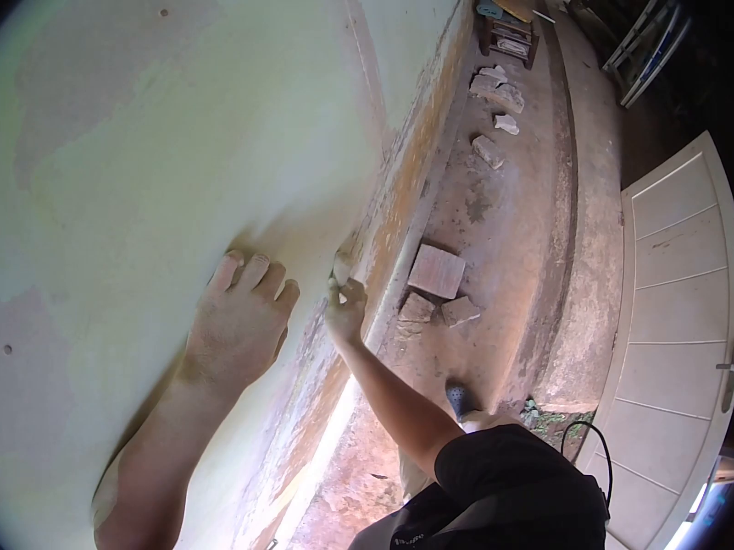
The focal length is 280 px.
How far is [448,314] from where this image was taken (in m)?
1.223

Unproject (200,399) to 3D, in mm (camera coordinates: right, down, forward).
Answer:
(-133, 100, 182)

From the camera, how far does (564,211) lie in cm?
138.3

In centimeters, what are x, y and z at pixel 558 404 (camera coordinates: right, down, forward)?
(101.0, 65.6, 110.4)

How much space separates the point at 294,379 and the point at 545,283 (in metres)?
1.346

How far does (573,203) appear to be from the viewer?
1.341 metres

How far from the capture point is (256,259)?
0.825ft

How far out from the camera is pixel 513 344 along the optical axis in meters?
1.219

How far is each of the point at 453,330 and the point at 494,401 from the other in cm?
42.0

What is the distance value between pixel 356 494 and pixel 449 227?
1.471 metres

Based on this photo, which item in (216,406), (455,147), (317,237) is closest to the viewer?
(216,406)

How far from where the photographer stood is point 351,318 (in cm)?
49.2

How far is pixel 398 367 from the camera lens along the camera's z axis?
4.104 ft

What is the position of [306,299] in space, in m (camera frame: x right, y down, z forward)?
(-0.105, 0.043, 0.483)

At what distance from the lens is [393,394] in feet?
1.353

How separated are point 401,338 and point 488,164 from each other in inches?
42.68

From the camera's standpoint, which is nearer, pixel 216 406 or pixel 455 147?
pixel 216 406

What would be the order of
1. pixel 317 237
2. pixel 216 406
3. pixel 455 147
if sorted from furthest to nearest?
1. pixel 455 147
2. pixel 317 237
3. pixel 216 406

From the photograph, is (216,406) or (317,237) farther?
(317,237)

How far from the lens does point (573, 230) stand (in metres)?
1.289

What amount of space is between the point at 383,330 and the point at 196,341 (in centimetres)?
112.9

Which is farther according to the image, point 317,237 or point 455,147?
point 455,147

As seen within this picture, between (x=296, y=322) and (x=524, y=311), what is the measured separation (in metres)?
1.198
